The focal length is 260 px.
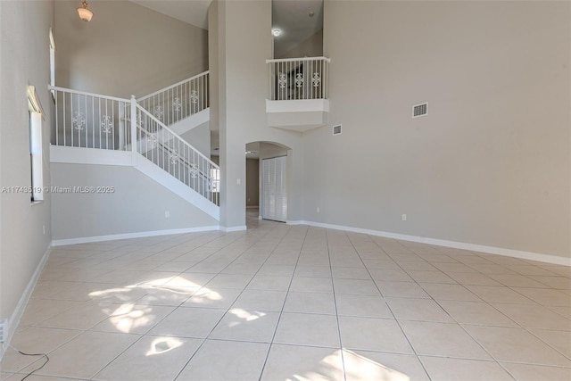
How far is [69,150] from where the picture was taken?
4.43m

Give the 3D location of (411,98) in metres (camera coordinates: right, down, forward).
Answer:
(2.36, -1.72, 4.89)

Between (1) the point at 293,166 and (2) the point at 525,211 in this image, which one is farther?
(1) the point at 293,166

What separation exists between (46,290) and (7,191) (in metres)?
1.32

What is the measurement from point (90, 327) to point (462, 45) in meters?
5.89

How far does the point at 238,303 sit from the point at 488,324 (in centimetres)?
190

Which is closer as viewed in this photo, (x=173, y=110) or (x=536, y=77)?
(x=536, y=77)

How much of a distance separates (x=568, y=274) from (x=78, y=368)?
185 inches

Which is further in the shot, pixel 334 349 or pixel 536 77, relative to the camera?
pixel 536 77

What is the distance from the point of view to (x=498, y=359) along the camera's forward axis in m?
1.52

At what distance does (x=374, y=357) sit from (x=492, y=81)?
14.5 feet

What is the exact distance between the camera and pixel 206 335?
175cm

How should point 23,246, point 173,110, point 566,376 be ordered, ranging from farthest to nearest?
point 173,110 > point 23,246 > point 566,376

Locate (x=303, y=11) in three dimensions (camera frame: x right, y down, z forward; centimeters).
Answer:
(49, -481, 700)

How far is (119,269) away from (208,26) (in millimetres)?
7026

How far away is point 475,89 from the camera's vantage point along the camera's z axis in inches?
161

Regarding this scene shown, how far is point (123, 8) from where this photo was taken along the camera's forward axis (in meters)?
6.54

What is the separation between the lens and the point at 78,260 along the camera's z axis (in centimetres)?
353

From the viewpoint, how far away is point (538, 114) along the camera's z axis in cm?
355

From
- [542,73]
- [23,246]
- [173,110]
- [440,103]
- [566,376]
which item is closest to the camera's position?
[566,376]

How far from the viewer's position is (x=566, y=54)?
335 centimetres

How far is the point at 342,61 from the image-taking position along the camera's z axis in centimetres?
609

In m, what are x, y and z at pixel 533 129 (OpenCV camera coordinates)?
(3.42, -0.83, 3.59)
